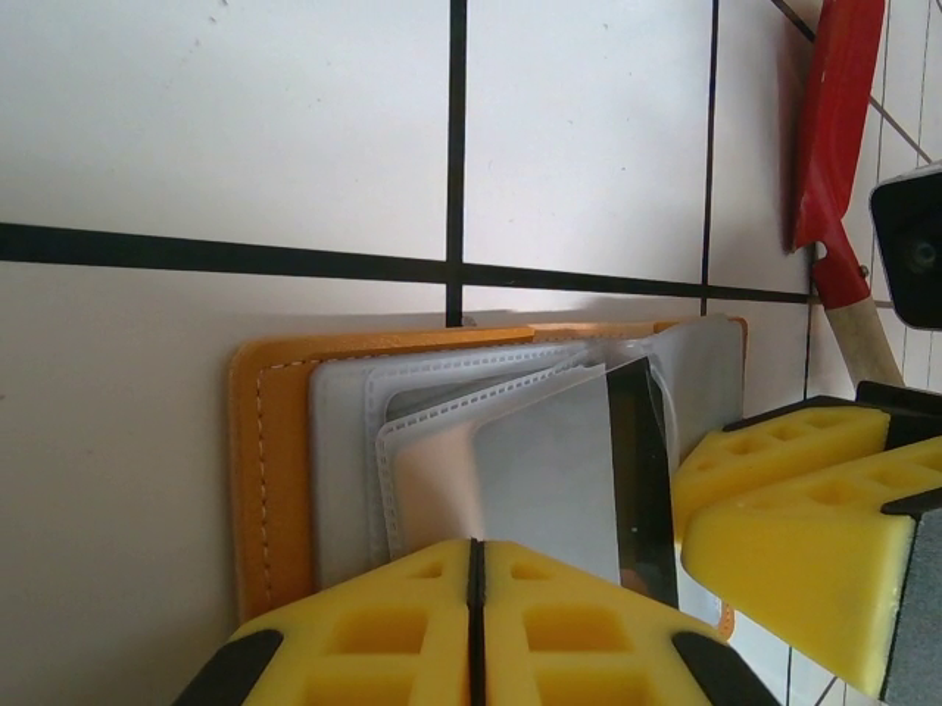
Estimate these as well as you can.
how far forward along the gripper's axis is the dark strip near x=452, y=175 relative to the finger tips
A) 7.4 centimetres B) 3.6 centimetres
B
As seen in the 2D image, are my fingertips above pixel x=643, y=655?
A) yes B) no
A
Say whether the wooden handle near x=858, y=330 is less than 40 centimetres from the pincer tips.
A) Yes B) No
A
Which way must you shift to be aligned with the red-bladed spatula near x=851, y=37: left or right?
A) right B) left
A
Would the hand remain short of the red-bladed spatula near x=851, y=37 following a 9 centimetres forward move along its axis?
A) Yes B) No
A
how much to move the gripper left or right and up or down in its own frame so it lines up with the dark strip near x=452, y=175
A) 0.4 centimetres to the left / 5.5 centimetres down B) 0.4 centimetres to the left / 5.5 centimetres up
B
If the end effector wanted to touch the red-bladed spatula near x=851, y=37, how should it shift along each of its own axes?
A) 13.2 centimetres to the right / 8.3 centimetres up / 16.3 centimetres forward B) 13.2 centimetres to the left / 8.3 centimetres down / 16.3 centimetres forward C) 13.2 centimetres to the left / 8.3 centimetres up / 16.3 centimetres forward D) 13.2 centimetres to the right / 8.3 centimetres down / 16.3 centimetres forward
A
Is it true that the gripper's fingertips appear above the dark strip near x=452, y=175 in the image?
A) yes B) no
B
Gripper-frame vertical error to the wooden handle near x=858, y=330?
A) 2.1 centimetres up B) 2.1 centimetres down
B
